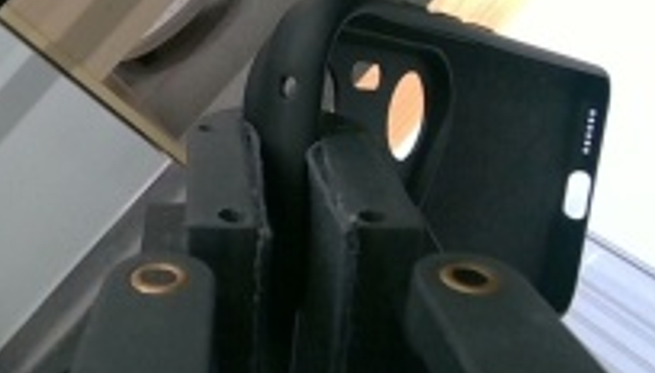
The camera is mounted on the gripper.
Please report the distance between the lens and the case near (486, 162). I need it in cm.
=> 16.3
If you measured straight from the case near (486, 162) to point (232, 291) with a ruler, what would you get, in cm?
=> 9.6
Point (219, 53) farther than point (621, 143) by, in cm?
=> 144.8
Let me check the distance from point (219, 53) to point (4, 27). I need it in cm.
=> 68.5
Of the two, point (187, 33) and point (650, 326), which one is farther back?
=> point (187, 33)
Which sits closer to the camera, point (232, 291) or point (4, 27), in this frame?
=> point (232, 291)
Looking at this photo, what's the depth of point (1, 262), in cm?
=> 144.3
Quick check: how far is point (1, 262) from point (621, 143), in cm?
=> 137.1
